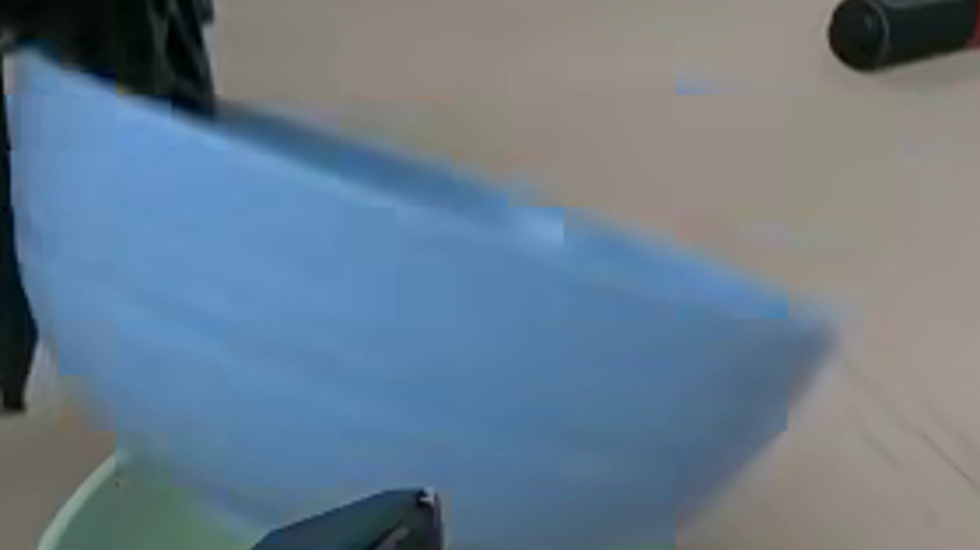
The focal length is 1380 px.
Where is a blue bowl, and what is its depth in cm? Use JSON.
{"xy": [306, 320], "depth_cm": 16.6}
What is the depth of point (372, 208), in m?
0.159
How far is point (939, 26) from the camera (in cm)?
62.2
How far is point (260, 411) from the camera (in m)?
0.173
